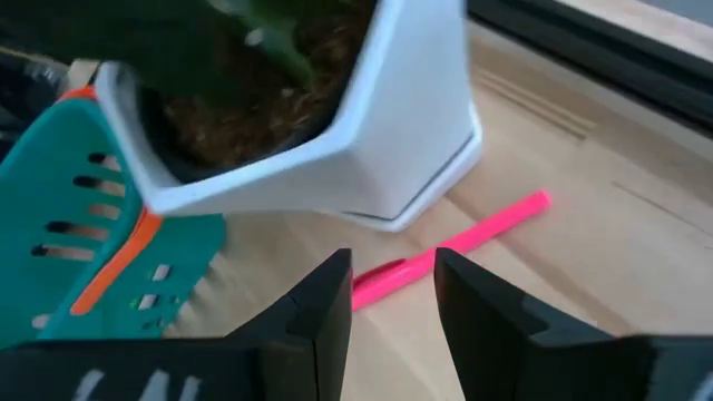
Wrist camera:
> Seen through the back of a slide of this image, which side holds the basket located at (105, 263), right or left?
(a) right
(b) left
a
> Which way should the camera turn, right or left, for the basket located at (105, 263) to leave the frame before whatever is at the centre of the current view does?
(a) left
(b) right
b
